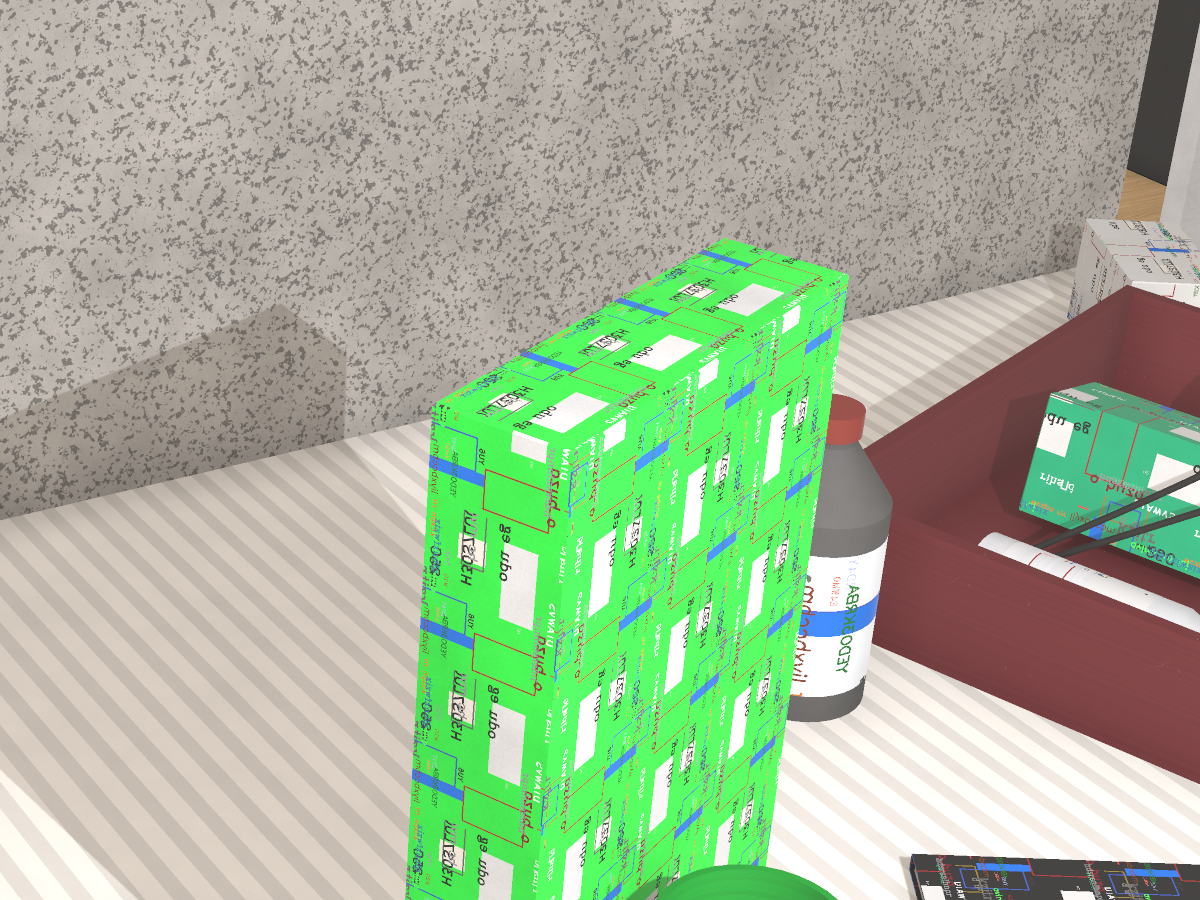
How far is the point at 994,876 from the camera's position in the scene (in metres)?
1.053

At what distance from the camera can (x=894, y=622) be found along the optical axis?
4.038 ft

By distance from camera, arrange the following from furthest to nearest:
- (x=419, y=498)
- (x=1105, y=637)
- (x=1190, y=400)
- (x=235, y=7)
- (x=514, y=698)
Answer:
(x=1190, y=400) > (x=419, y=498) > (x=235, y=7) > (x=1105, y=637) > (x=514, y=698)

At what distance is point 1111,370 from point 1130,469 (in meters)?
0.230

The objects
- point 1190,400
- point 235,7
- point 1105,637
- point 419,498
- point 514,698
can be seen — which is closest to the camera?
point 514,698

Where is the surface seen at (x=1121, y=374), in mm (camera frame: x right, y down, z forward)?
(345, -50, 1546)

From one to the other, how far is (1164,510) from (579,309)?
0.389 m

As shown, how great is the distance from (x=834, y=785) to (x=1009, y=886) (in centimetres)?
11.0

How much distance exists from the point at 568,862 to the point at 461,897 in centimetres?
4.0

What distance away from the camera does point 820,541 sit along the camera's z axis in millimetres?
1124

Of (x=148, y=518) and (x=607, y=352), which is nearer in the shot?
(x=607, y=352)

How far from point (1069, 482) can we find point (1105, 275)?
29.2 centimetres

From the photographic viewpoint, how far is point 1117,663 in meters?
1.156

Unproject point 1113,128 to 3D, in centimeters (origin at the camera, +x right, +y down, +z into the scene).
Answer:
(37.8, -23.6, 171.8)

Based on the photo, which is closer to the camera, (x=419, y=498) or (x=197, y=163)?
(x=197, y=163)

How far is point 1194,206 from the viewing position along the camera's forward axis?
3.290 m

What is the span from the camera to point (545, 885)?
80.6 cm

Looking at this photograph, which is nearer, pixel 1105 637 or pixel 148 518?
pixel 1105 637

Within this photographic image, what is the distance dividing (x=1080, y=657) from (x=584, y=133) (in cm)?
46.2

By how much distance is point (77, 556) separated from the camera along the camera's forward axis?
125.7cm

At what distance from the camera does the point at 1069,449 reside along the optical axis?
4.392 ft

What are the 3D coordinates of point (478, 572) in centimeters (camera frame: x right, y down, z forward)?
(-4.0, 4.0, 76.4)

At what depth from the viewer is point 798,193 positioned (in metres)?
1.550
